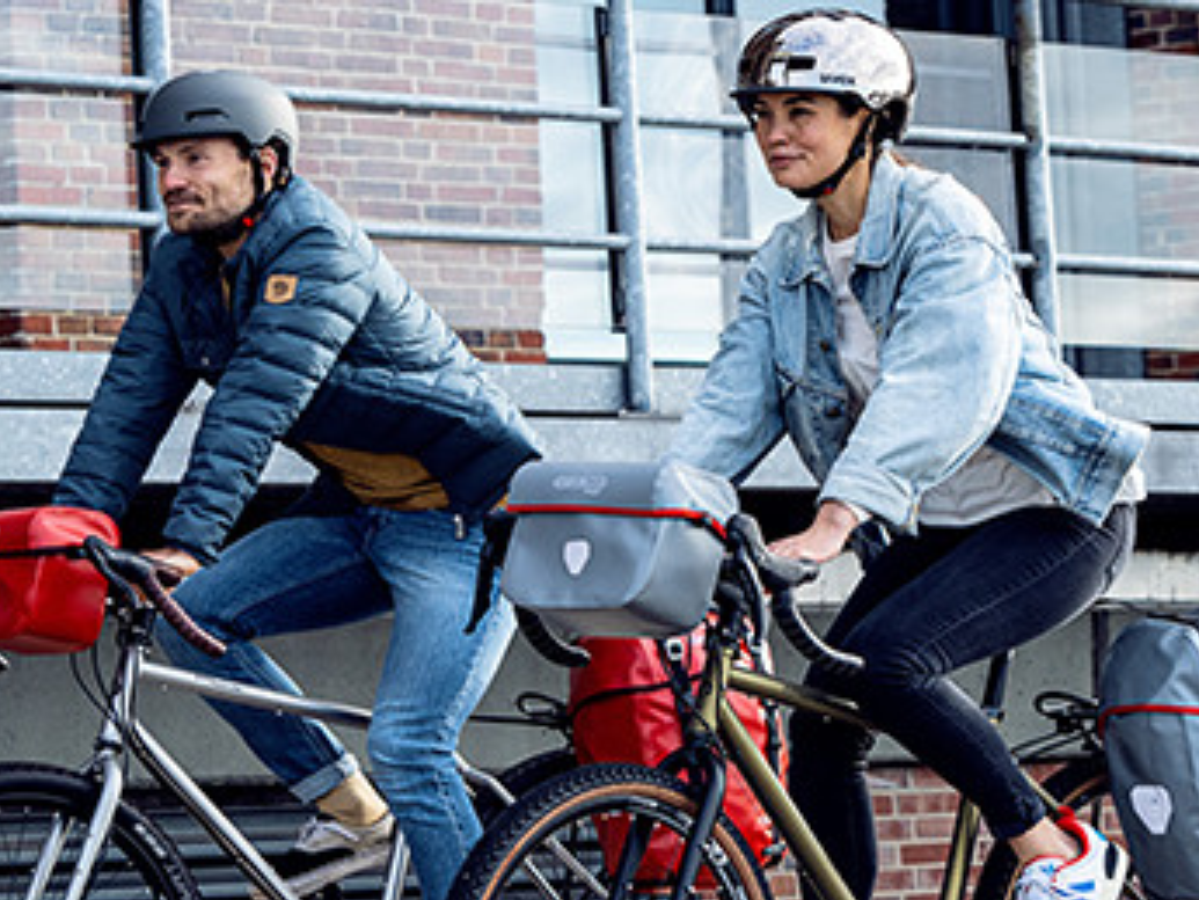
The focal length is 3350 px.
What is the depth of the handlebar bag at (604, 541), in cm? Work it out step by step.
Opposite edges: (504, 552), (726, 552)
Real size ~ 31.2 cm
Size in pixels = 726 - 504 = 222 px
Depth = focal length * real size / size in pixels = 3350 * 31.2 / 222 = 470.8 cm
